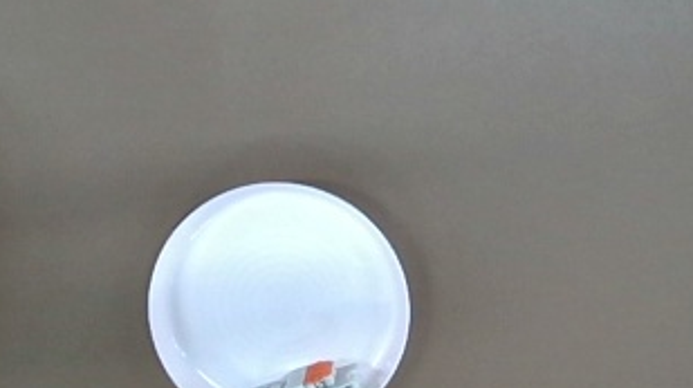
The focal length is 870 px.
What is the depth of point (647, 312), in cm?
62.3
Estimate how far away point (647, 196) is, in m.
0.612
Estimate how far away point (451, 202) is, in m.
0.615
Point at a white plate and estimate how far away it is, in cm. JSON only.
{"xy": [276, 279], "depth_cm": 61.8}
